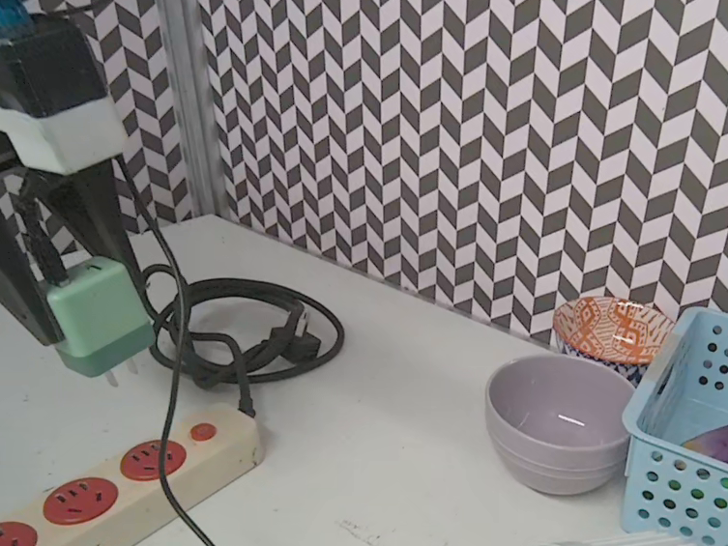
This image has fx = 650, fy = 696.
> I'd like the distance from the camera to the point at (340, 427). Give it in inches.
The point at (340, 427) sits about 20.0 in away.
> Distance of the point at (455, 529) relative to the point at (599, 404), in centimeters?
My estimate is 16.2 cm.
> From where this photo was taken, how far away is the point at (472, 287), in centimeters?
Estimated at 70.6 cm.
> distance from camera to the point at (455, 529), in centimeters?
I'd say 40.7 cm.
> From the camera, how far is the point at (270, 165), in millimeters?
It's about 875 mm away.
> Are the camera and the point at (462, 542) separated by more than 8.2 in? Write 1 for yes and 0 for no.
1
